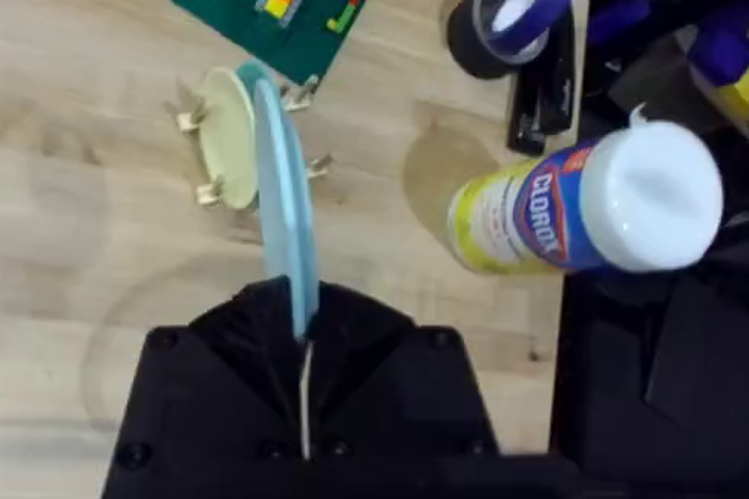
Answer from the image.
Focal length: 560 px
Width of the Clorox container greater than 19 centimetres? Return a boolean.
false
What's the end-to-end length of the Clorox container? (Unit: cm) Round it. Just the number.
22
